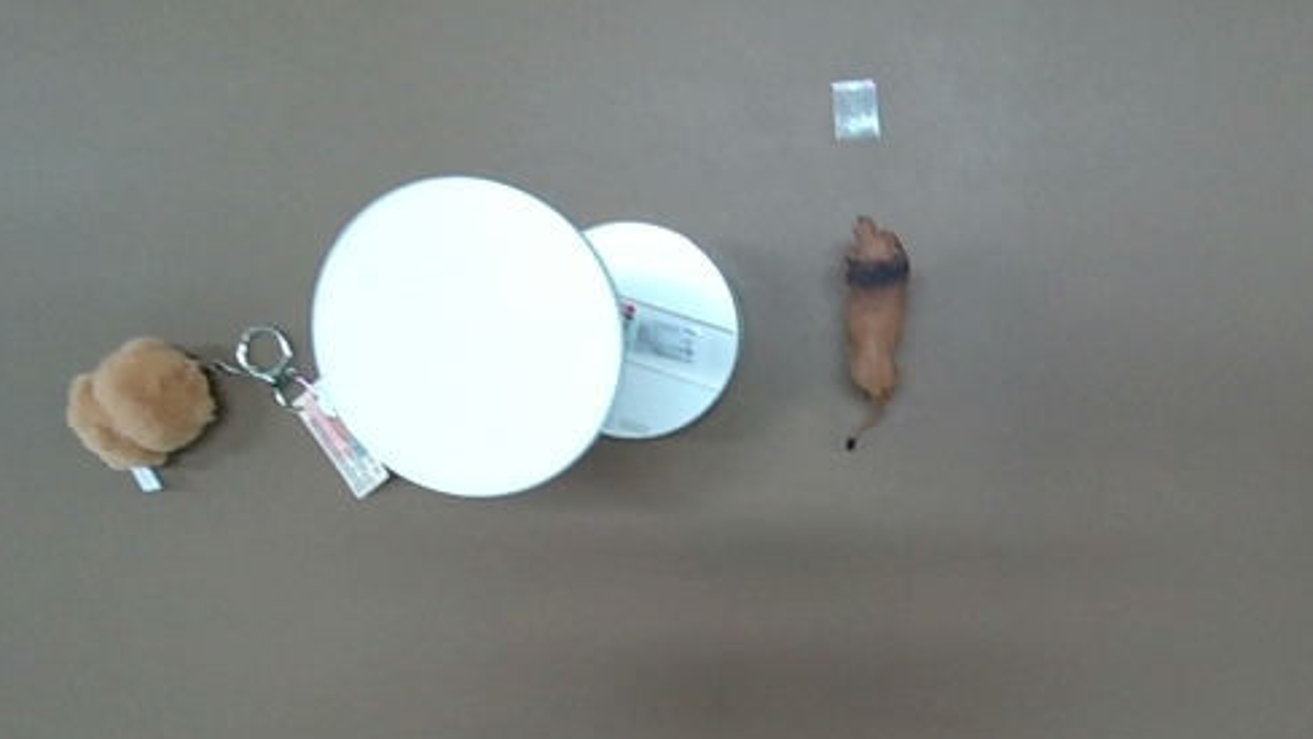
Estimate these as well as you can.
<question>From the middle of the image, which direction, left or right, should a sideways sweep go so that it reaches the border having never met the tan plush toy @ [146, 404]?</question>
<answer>Right.</answer>
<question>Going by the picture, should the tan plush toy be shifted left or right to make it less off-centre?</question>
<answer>Right.</answer>
